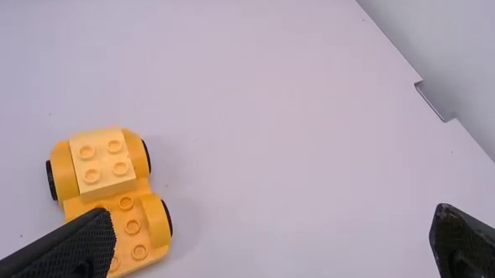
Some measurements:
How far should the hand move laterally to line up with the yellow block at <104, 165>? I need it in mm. It comes to 102 mm left.
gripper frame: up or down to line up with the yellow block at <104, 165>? Move down.
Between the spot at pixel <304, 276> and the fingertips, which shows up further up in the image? The fingertips are further up in the image.
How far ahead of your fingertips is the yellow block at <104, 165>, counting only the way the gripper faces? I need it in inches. That'd be 3.7 in.
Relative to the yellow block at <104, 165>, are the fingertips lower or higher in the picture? The fingertips are lower in the picture.
